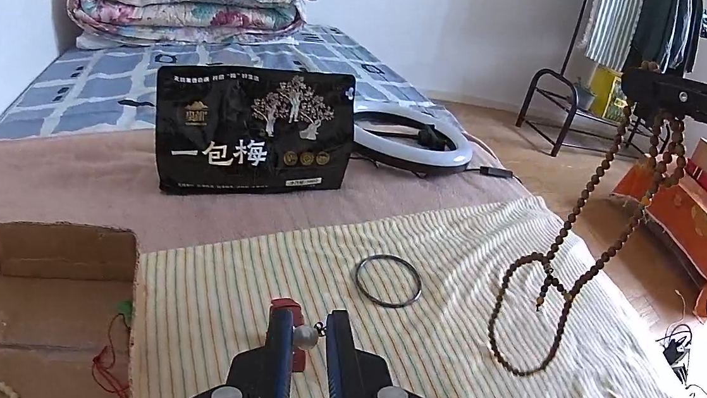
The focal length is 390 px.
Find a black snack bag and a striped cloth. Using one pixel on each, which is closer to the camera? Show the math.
Black snack bag: at (232, 126), depth ~ 43.2 cm
Striped cloth: at (601, 386), depth ~ 29.9 cm
Comparison: 29.9 < 43.2
Answer: striped cloth
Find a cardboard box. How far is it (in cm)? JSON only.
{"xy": [24, 307], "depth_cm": 27.4}
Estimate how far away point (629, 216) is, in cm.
132.7
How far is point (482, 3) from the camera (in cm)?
159.7
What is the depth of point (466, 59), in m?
1.801
